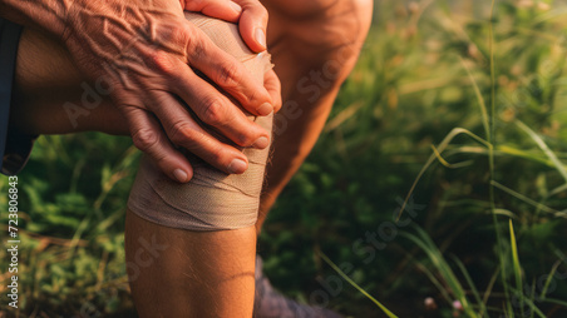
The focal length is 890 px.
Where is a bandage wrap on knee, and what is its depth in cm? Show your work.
Pixel: (208, 182)
Opposite edges: (191, 229), (236, 26)
Apparent size = sqrt((236 - 191)**2 + (229 - 26)**2) = 208 px
Real size ~ 18.7 cm
Depth = focal length * real size / apparent size = 890 * 18.7 / 208 = 80.0 cm
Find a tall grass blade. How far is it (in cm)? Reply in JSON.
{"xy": [548, 154], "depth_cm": 100.8}
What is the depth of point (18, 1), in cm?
82.6
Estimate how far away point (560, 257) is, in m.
1.05
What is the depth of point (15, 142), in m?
0.91
